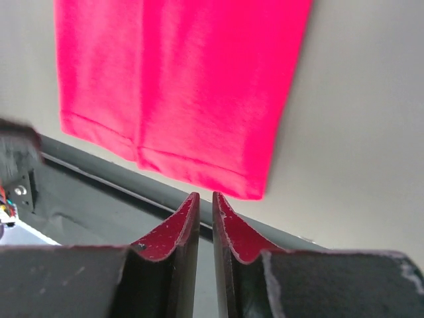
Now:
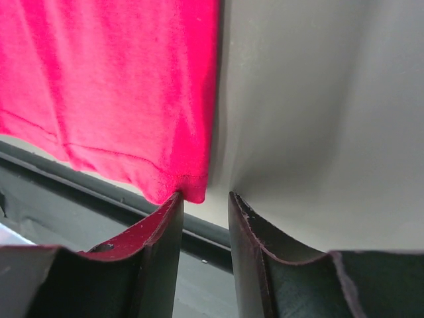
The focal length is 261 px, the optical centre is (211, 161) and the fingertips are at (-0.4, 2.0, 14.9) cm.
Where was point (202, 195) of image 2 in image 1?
[261, 193]
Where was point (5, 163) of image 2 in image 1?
[50, 163]
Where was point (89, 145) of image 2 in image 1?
[161, 149]
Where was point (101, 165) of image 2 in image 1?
[166, 167]
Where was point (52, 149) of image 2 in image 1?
[121, 150]
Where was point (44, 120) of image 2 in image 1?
[122, 126]
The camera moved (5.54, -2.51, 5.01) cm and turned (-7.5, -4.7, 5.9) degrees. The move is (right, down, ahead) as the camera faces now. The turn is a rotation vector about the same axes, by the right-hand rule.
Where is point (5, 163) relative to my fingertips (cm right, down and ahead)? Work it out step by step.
In image 1: (50, 163)
Lens distortion: small
Without the rotation = (50, 163) rotated by (7.5, 4.7, -5.9) degrees = (77, 144)
Disparity in x = 77 - 5 = 72 px
Pixels from centre = 77 - 211 = -134 px
Depth = (focal length * move right - pixels from centre * move ahead) / disparity = (261 * 5.54 - (-134) * 5.01) / 72 = (1445.94 - (-671.34)) / 72 = 2117.28 / 72 = 29.4 cm
Right of the camera: about -23.7 cm
Down from the camera: about 0.3 cm
Offset = (right, down, depth) - fingertips = (-23.7, 0.3, 29.4) - (-0.4, 2.0, 14.9) = (-23.3, -1.7, 14.5) cm
Between the fingers? no
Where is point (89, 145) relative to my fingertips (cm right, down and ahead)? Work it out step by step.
In image 1: (161, 149)
Lens distortion: small
Without the rotation = (161, 149) rotated by (7.5, 4.7, -5.9) degrees = (180, 119)
Disparity in x = 180 - 89 = 91 px
Pixels from centre = 180 - 211 = -31 px
Depth = (focal length * move right - pixels from centre * move ahead) / disparity = (261 * 5.54 - (-31) * 5.01) / 91 = (1445.94 - (-155.31)) / 91 = 1601.25 / 91 = 17.6 cm
Right of the camera = (x - centre x) * depth / focal length = (89 - 211) * 17.6 / 261 = -8.2 cm
Down from the camera = (y - centre y) * depth / focal length = (145 - 161) * 17.6 / 261 = -1.1 cm
Offset = (right, down, depth) - fingertips = (-8.2, -1.1, 17.6) - (-0.4, 2.0, 14.9) = (-7.8, -3.1, 2.7) cm
Between the fingers? no
